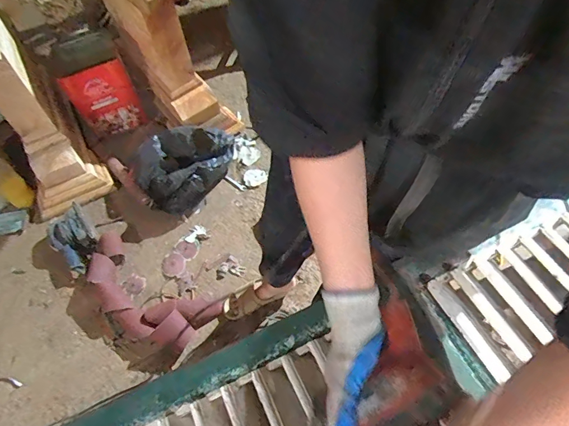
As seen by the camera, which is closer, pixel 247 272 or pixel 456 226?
pixel 456 226

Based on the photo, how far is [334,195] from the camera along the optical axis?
1.213 feet

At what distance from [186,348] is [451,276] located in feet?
2.940

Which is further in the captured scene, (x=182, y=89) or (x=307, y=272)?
(x=182, y=89)

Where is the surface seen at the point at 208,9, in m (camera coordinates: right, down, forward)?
(-0.483, -1.290, 2.348)

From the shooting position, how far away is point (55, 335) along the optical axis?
1.226 meters

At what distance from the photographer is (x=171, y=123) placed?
1.630 metres

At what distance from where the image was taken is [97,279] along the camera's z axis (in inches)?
49.22

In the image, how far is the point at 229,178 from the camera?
1.539 meters

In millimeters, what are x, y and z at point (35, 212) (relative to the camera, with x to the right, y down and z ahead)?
(-986, -3, 1417)

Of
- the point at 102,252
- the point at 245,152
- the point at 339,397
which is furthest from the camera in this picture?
the point at 245,152

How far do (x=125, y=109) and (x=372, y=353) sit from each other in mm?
1557

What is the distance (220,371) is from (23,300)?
118.8 cm

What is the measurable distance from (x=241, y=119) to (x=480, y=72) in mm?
1589

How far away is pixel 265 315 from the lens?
125.1cm

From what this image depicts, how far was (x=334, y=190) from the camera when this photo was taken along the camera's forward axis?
369 mm

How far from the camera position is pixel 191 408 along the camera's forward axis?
460 mm

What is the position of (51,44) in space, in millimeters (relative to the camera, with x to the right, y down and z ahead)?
(-1382, -1002, 2136)

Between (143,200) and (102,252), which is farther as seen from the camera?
(143,200)

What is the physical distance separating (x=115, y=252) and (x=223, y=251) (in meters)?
0.392

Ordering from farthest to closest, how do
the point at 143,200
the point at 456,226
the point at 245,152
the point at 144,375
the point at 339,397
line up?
the point at 245,152 > the point at 143,200 > the point at 144,375 > the point at 456,226 > the point at 339,397

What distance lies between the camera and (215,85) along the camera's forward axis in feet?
6.102

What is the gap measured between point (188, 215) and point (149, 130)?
56.9cm
